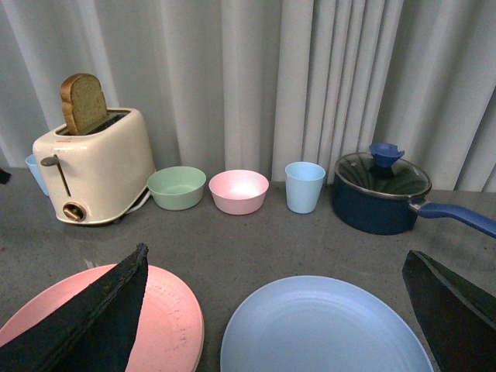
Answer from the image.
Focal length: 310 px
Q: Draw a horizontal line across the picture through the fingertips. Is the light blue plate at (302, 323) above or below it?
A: below
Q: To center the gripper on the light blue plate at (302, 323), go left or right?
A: right
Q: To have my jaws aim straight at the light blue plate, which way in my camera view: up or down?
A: down
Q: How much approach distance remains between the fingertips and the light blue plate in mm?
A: 173
